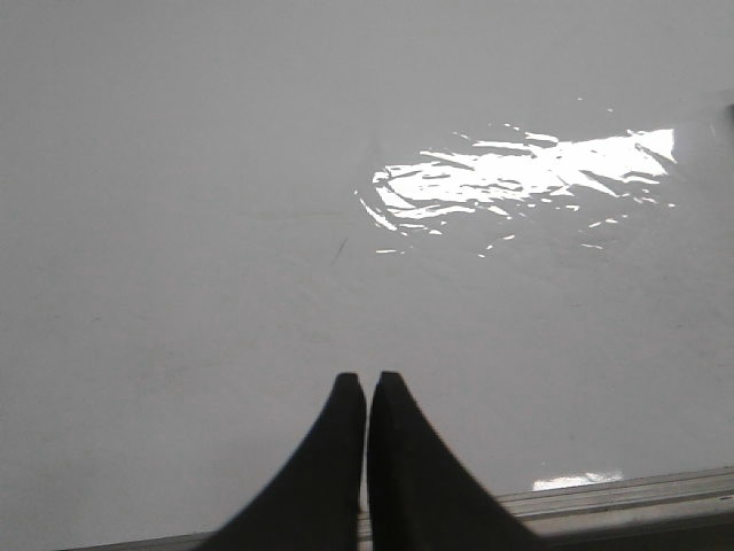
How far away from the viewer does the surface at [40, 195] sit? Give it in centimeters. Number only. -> 30.8
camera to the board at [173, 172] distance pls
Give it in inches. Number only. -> 12.2
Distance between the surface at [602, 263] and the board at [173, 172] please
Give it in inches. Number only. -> 9.0
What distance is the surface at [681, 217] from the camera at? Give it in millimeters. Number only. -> 282
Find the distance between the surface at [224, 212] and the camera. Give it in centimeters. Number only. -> 30.0
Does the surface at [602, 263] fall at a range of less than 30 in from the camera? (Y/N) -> Y
